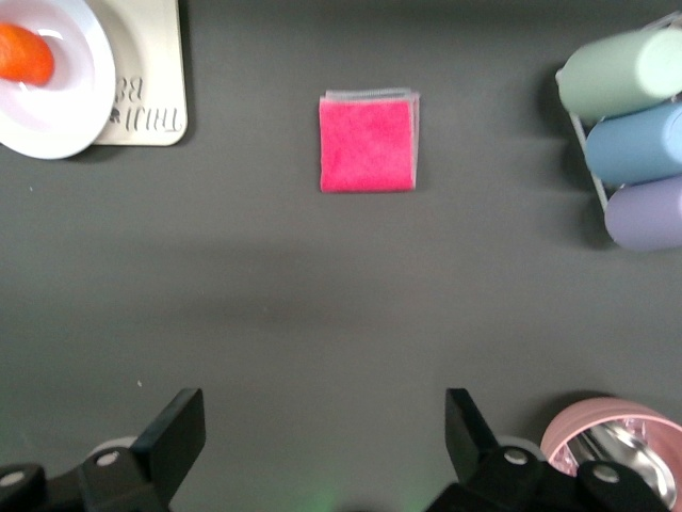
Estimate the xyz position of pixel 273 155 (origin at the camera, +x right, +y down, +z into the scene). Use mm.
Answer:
(-93, -135, 542)

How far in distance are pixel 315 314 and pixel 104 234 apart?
33.2 centimetres

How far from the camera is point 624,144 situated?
0.390 meters

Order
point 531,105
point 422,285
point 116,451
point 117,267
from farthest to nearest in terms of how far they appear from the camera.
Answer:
point 117,267, point 422,285, point 531,105, point 116,451

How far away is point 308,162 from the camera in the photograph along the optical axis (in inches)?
21.23

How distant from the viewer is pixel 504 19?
1.550 feet

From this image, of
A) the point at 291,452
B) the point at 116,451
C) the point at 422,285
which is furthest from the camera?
the point at 291,452

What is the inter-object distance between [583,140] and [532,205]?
0.093m

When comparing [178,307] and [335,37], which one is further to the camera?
[178,307]

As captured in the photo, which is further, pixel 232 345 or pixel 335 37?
pixel 232 345

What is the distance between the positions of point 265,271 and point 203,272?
95 millimetres

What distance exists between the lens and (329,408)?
2.076 ft

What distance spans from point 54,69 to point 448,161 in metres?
0.535

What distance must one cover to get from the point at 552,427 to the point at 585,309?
6.48 inches

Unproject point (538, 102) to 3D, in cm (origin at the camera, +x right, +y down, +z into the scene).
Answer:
(23.3, -18.5, 49.1)

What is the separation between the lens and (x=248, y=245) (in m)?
0.579

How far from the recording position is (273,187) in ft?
1.816

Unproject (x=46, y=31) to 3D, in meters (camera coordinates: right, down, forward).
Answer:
(-0.389, -0.295, 0.535)

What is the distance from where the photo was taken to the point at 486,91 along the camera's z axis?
0.494 meters

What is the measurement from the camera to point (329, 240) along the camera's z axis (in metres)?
0.564

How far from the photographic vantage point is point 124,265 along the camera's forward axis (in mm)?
610

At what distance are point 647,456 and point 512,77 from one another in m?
0.500
